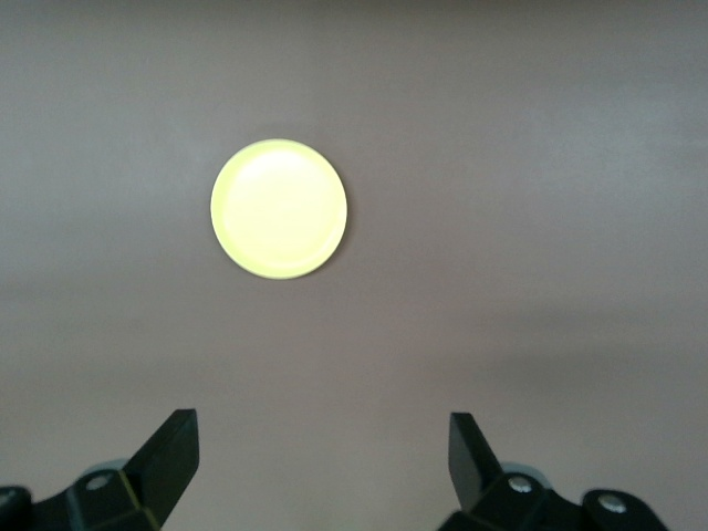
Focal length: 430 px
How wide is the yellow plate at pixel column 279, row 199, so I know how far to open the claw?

~18.7 cm.

